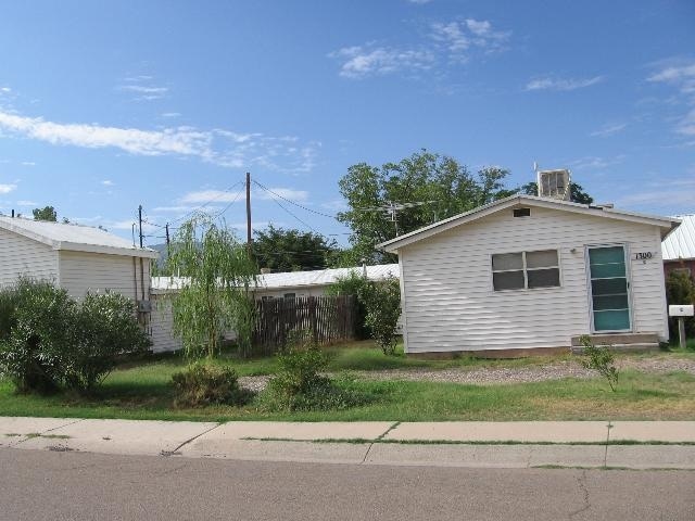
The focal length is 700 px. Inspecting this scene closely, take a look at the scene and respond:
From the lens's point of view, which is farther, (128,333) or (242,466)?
(128,333)

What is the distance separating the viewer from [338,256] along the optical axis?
46938 mm

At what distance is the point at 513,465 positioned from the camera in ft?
23.6

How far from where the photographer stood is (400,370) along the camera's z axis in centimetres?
1530

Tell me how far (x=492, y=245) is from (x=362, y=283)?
837cm

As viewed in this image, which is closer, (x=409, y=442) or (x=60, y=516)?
(x=60, y=516)

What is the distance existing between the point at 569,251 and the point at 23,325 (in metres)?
11.9

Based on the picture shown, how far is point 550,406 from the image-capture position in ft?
31.6

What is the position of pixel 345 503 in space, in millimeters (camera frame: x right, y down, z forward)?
(-14, 2107, 6082)

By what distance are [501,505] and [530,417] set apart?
133 inches

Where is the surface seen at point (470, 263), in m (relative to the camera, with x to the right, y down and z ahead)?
(3.05, 0.07, 17.36)

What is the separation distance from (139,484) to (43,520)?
1.25 metres

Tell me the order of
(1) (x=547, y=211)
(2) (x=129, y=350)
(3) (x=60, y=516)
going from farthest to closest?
(1) (x=547, y=211)
(2) (x=129, y=350)
(3) (x=60, y=516)

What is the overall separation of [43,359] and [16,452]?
377 cm

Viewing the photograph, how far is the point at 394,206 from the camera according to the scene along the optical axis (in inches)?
1775

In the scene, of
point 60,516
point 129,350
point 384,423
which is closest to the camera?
point 60,516

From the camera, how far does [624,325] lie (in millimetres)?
16391

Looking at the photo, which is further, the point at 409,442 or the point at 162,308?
the point at 162,308

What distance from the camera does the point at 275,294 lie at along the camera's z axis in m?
34.1

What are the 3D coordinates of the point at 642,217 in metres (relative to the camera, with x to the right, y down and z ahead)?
(6.74, -0.98, 16.02)

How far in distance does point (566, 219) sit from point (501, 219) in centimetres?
153

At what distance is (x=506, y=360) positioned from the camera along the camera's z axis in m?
16.4
